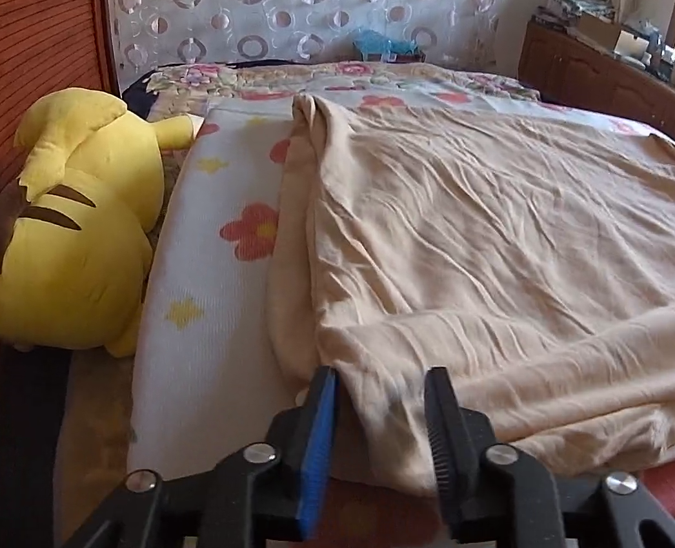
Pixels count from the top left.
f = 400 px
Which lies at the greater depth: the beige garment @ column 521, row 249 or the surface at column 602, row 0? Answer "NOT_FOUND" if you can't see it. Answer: the surface at column 602, row 0
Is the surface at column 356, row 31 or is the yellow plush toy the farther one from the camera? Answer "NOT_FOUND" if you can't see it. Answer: the surface at column 356, row 31
